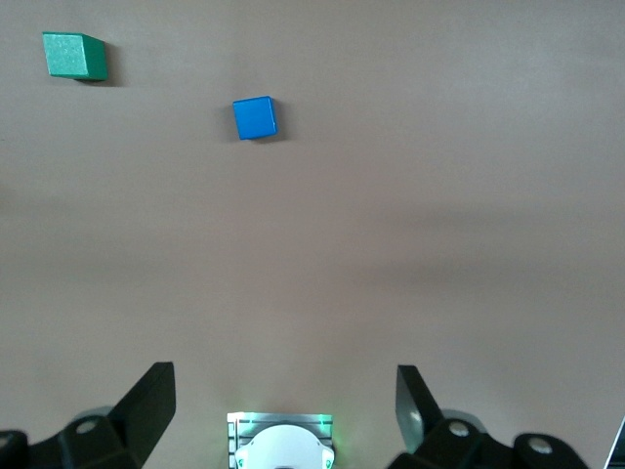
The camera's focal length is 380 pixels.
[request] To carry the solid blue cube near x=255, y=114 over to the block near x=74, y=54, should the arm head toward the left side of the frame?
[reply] yes
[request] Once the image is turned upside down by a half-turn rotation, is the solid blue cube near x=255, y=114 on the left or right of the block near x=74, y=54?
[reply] left
